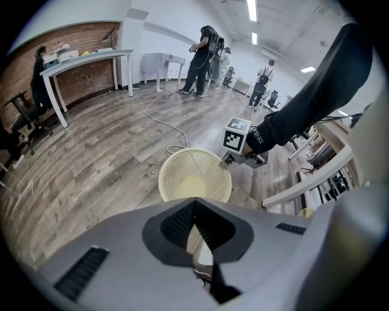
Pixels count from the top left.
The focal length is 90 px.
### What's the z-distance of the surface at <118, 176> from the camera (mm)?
That's 474 millimeters.

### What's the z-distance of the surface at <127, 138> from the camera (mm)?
That's 674 millimeters.

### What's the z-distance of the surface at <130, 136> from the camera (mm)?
That's 695 millimeters.

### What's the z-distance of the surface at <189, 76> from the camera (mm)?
That's 1565 millimeters.

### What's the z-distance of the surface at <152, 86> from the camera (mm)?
That's 1683 millimeters.

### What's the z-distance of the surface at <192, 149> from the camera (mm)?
That's 394 millimeters.

